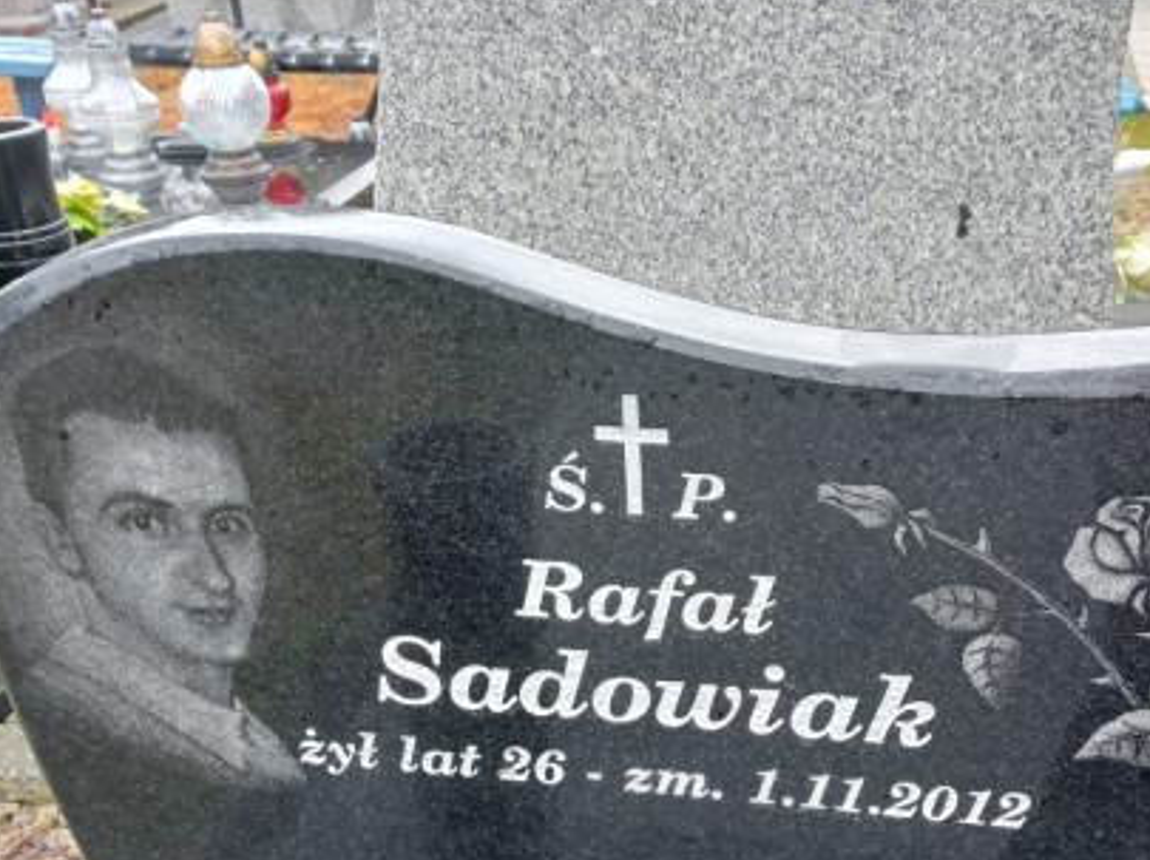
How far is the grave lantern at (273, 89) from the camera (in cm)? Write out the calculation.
Opposite edges: (261, 40), (284, 142)
True size ≈ 23.8 cm
Apparent size = √((284 − 261)² + (142 − 40)²) = 105 px
Focal length ≈ 1470 px
Depth = focal length × true size / apparent size = 1470 × 23.8 / 105 = 333.2 cm
